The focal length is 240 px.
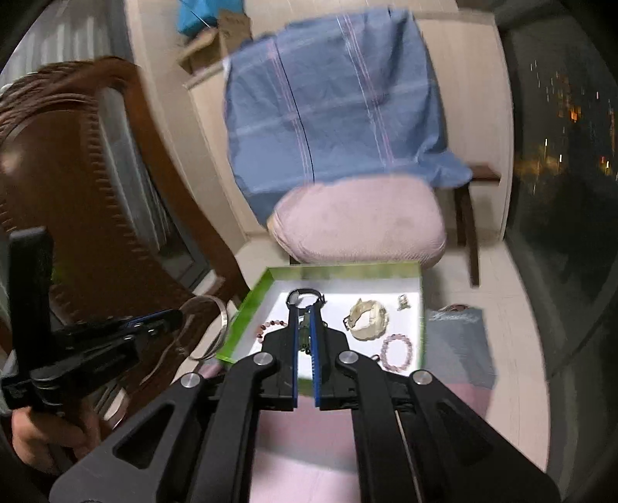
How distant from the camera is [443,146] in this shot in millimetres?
779

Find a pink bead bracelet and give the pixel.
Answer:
(398, 350)

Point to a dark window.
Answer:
[560,155]

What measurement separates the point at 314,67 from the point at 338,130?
0.296m

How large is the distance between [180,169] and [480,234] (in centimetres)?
159.8

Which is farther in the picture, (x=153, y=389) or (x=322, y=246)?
(x=322, y=246)

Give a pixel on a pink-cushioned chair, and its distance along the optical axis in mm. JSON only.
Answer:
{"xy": [363, 228], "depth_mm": 452}

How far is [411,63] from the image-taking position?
62.7 centimetres

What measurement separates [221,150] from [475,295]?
4.794ft

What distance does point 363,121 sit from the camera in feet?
2.756

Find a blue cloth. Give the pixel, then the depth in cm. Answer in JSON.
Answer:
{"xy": [332, 105], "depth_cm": 83.5}

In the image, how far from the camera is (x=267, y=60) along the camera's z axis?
0.780 m

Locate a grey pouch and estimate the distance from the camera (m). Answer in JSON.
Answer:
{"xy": [460, 341], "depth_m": 0.273}

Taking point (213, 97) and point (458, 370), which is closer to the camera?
point (458, 370)

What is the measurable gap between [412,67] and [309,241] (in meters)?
0.804

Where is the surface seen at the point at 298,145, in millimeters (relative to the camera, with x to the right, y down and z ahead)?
(-32, -456, 955)

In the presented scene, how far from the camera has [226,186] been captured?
53.37 inches

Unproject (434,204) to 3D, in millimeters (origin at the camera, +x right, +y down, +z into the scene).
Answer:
(300, -108, 489)

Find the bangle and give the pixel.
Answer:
(222, 321)

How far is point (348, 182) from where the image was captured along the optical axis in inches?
26.65

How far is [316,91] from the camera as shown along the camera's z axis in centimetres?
81.8

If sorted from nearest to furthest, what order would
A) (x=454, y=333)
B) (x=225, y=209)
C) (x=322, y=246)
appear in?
1. (x=454, y=333)
2. (x=322, y=246)
3. (x=225, y=209)

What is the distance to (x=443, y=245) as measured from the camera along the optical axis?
15.67 inches
